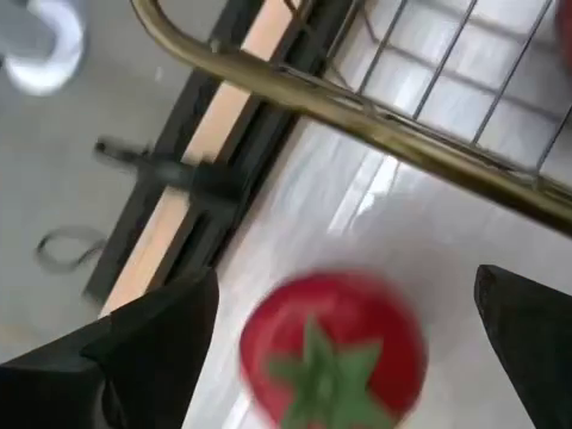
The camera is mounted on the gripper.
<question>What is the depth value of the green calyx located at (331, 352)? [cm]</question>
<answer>12.6 centimeters</answer>
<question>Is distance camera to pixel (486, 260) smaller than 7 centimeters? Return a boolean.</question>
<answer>False</answer>
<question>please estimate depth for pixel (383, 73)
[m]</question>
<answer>0.177 meters</answer>
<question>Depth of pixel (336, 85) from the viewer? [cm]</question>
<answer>18.1 centimeters</answer>
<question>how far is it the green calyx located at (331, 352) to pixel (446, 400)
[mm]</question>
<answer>83 millimeters</answer>
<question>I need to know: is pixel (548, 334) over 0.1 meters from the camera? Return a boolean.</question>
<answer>False</answer>
